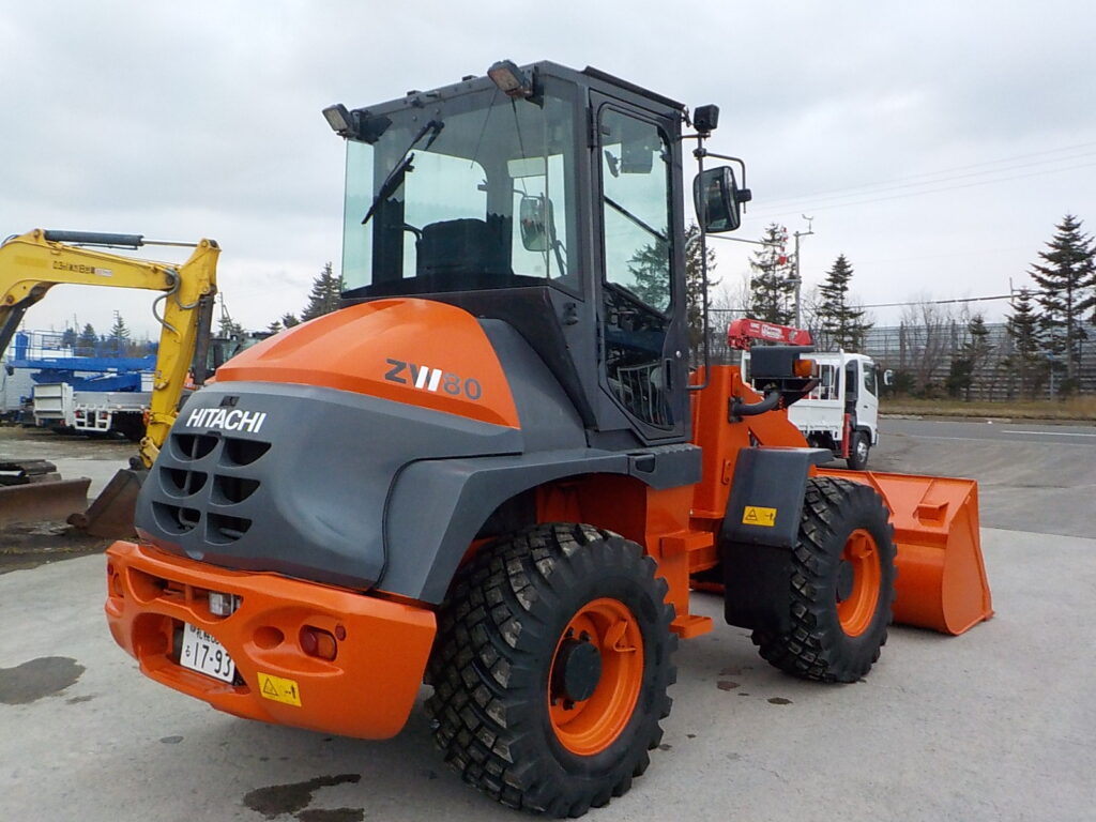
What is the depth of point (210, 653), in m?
3.129
